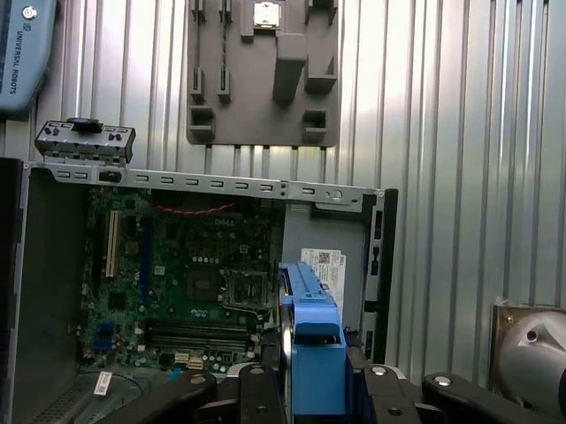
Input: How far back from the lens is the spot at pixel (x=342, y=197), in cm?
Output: 31.6 cm.
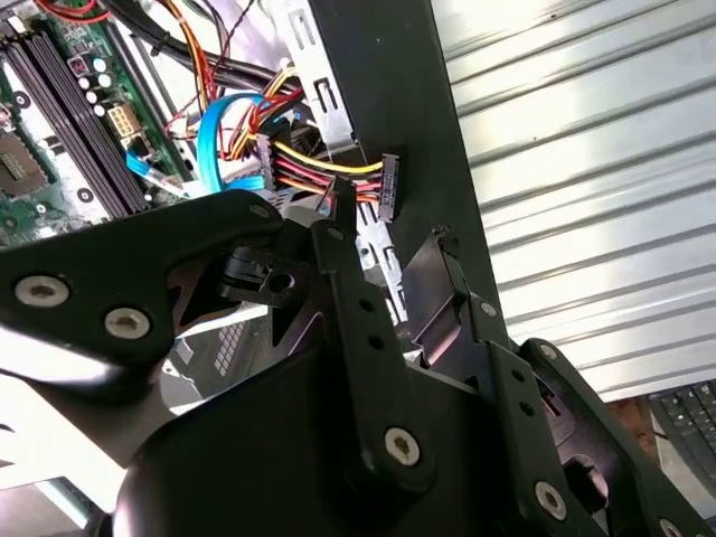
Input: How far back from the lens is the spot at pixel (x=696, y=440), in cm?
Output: 60.3 cm.
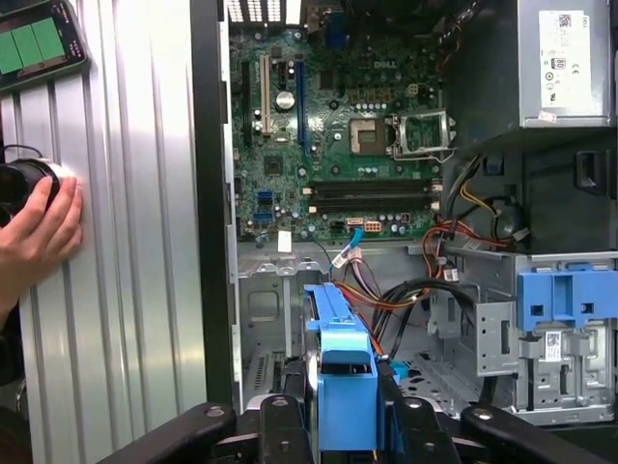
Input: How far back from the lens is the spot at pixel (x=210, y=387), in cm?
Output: 28.3 cm.
